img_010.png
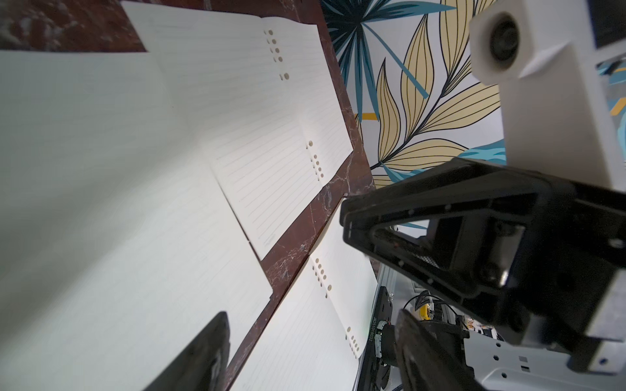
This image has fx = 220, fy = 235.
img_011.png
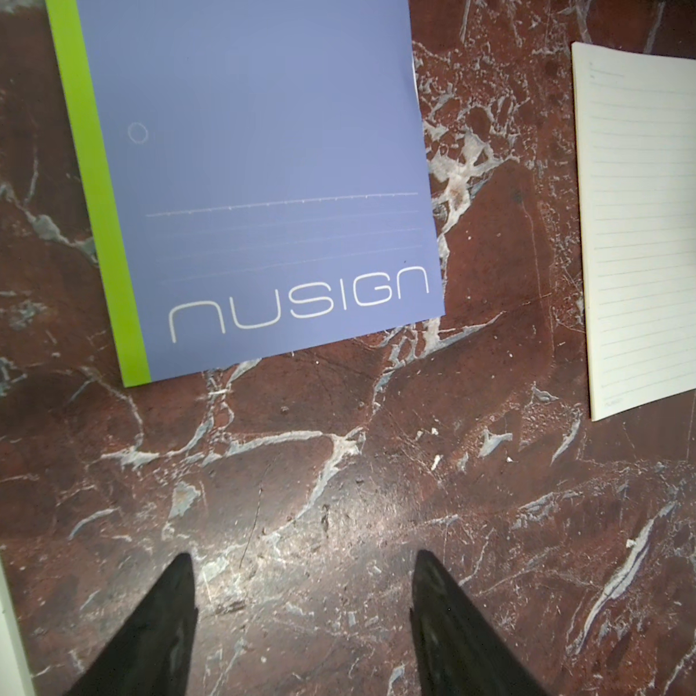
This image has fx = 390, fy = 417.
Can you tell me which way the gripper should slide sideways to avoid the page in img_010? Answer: right
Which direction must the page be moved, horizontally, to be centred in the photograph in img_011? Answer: left
